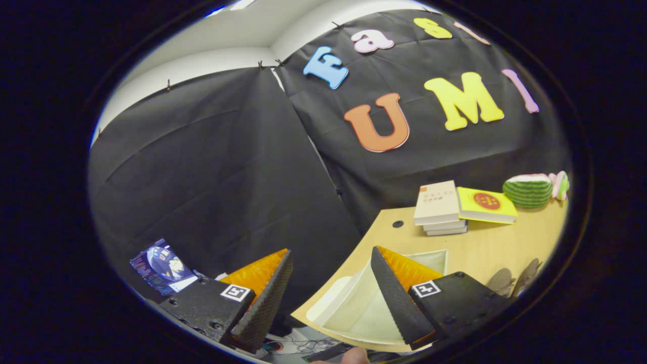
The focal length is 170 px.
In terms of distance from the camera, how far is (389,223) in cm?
78.2

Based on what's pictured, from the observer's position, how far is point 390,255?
0.119 m

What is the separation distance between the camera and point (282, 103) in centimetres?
97.4

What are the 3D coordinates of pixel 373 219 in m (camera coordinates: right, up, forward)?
(0.299, -0.242, 1.075)

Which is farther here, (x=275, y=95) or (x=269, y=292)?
(x=275, y=95)

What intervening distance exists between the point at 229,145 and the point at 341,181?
76.0cm

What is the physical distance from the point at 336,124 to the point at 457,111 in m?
0.716

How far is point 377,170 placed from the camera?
0.923 metres

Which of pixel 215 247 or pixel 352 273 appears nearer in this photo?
pixel 352 273

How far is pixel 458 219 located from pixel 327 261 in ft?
2.782

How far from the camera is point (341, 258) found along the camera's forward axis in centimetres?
106.7

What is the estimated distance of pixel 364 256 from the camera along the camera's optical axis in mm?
615

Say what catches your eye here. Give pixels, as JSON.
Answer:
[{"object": "wooden table", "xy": [485, 247]}, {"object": "watermelon-slice toy", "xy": [528, 190]}]

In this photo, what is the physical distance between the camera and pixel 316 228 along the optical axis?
989 millimetres

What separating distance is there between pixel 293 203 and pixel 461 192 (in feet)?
2.820

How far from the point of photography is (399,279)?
0.276ft

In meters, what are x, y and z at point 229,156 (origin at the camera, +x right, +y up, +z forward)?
(-0.543, 0.196, 0.772)

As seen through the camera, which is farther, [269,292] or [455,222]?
[455,222]
